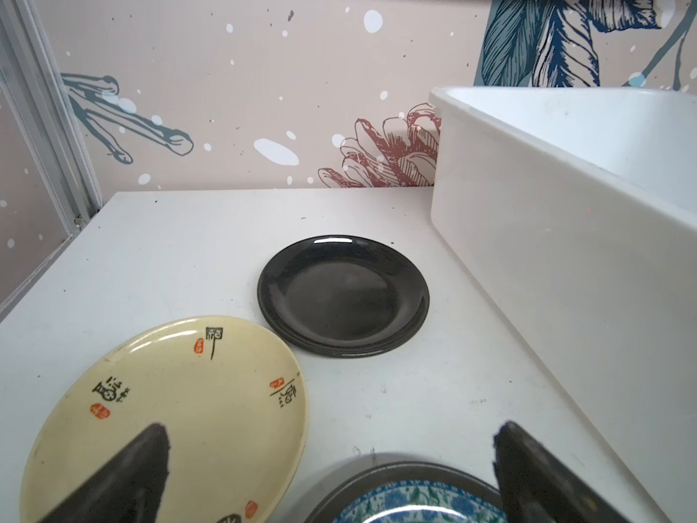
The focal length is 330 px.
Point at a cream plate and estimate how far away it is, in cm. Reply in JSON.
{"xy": [210, 377], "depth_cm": 23.7}
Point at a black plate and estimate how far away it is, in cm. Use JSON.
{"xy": [343, 297], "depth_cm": 30.1}
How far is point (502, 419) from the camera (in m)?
0.218
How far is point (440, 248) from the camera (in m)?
0.375
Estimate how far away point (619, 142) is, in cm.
41.6
